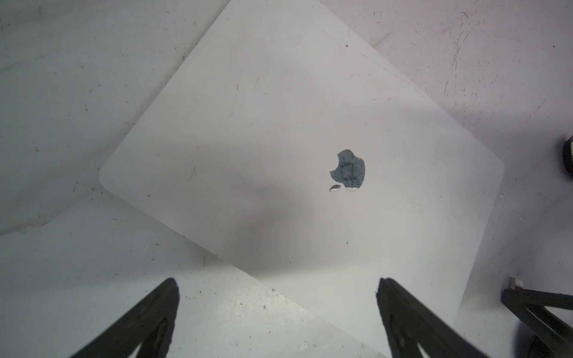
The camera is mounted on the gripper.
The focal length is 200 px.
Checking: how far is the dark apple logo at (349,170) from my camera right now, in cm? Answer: About 16.9 centimeters
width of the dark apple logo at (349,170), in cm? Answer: About 2.6 centimeters
